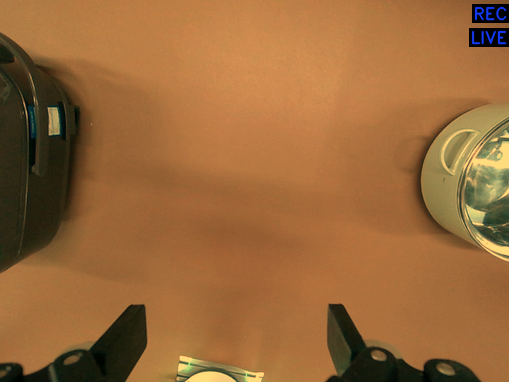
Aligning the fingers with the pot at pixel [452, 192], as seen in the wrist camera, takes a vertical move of 0.038 m up.
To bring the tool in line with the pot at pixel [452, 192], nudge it right.
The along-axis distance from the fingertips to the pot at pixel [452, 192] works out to 0.318 m.
